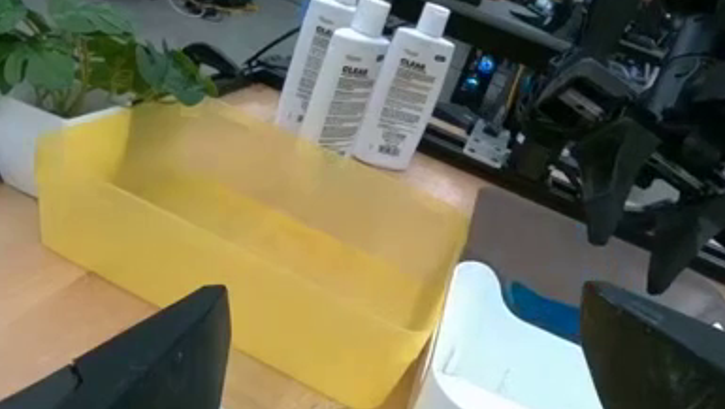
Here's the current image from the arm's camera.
Distance from camera to point (402,196) minus distance to point (483,323): what is it, in meters?
0.102m
Distance from camera to point (552,215) minus distance to point (364,31): what is it, in meters?
0.198m
Distance from camera to point (531,385) minus distance to point (639,317): what is it, in meters?
0.290m
How far does point (530,223) lie from the point of view of this shot, in meters?
0.678m
